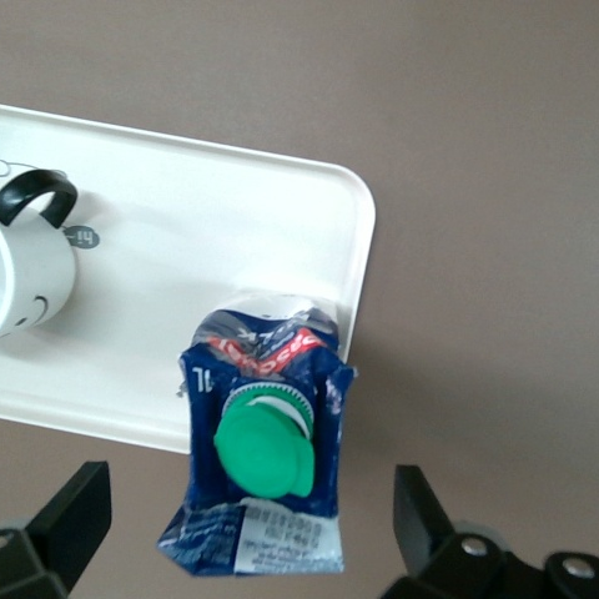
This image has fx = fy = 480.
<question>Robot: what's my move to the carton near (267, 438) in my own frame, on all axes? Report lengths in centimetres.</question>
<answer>Right 0.4 centimetres, up 1.6 centimetres, back 0.5 centimetres</answer>
